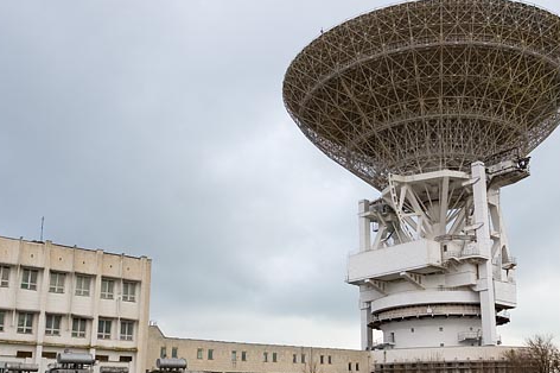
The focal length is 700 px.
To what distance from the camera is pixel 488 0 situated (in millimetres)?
74990

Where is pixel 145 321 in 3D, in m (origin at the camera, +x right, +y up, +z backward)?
(-12.49, -12.50, -64.84)

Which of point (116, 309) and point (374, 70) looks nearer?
point (116, 309)

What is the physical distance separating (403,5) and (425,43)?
15.5 ft

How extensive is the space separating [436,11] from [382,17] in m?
5.78

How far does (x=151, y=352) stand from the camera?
240ft

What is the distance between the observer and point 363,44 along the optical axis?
78.6 metres

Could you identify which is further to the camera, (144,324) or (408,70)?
(408,70)

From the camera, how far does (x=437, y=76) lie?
7937cm

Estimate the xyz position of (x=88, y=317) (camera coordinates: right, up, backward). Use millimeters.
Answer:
(-16930, -11589, -61818)

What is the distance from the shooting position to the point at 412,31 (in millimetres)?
75975

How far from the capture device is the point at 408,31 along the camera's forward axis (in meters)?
76.2

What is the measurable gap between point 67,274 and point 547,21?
5634 cm

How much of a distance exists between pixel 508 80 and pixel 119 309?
49466mm

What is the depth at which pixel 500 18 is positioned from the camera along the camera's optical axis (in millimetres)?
75070

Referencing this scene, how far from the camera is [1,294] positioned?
58.2 metres

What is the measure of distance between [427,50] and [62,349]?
4819 centimetres

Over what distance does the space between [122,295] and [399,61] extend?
129ft

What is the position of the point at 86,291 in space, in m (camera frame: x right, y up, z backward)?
(-17.30, -9.37, -62.45)

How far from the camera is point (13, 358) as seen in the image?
57994 millimetres

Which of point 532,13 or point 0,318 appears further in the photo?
point 532,13
